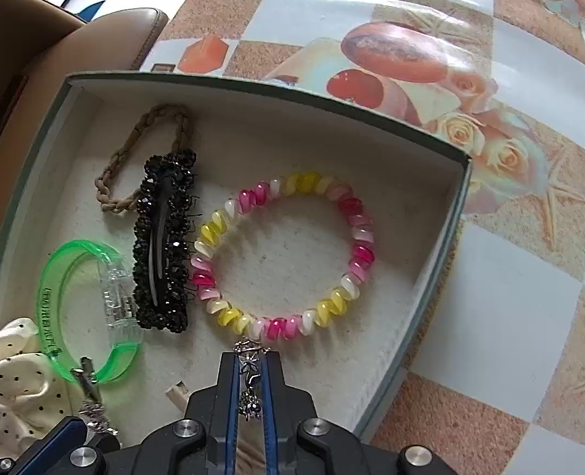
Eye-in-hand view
When the spot at pixel <265, 297> and the spot at pixel <212, 391> are compared by camera distance, the farther is the spot at pixel <265, 297>.
In camera coordinates, the spot at pixel <162, 212> has a depth of 13.5 centimetres.
The distance separating the spot at pixel <265, 297> and the spot at pixel <212, 391> is roughly 4.6 centimetres.
Comparing the spot at pixel <392, 307> with the spot at pixel <4, 303>, the object at greater depth is the spot at pixel <4, 303>.
The estimated depth of the spot at pixel <210, 302> from the camera is 13.0 centimetres.
